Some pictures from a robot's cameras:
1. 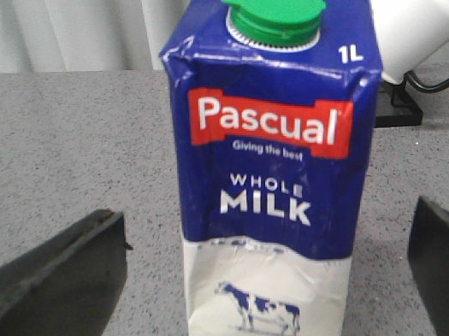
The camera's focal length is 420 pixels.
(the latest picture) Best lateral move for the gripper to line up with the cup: right.
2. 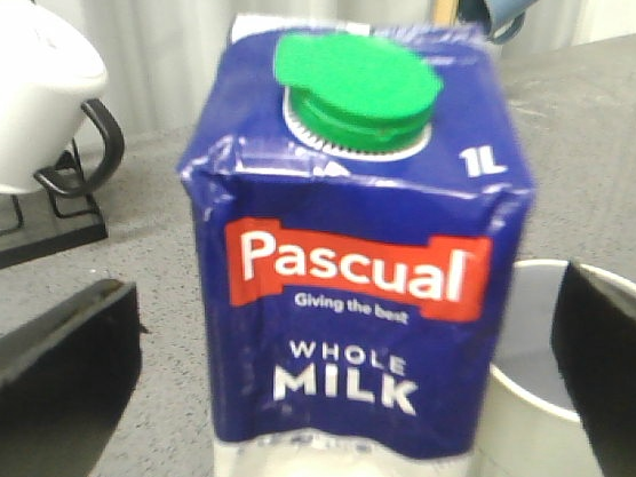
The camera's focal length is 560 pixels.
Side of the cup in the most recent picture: left.
